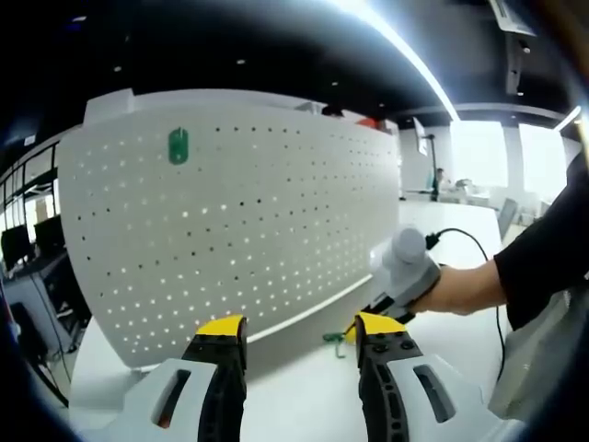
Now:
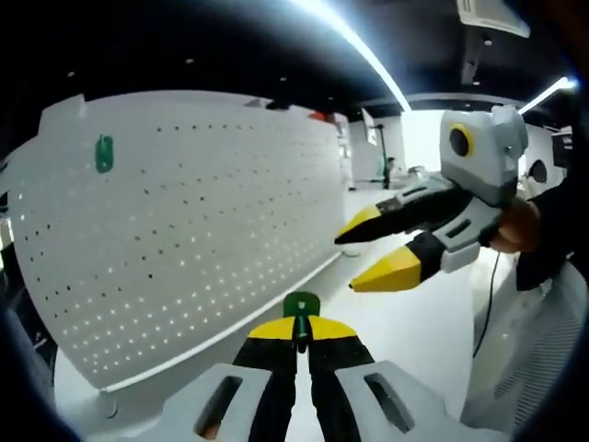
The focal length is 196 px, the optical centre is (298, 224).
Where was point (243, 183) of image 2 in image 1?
[306, 187]
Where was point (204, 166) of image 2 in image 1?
[270, 167]
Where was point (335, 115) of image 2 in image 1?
[386, 122]
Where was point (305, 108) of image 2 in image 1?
[356, 113]
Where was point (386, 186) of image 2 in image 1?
[434, 198]
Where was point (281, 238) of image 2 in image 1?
[336, 242]
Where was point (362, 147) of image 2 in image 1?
[412, 157]
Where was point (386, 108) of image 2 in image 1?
[436, 116]
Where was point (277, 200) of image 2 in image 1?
[336, 205]
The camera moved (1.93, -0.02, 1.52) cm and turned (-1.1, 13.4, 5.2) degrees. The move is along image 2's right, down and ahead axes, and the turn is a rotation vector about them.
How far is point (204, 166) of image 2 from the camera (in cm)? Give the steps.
Match in image 1: (270, 167)
Lens distortion: too large to triangulate
Depth ≈ 24.1 cm
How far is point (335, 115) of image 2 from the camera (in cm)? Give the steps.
Match in image 1: (386, 122)
Lens distortion: too large to triangulate
Depth ≈ 423.0 cm
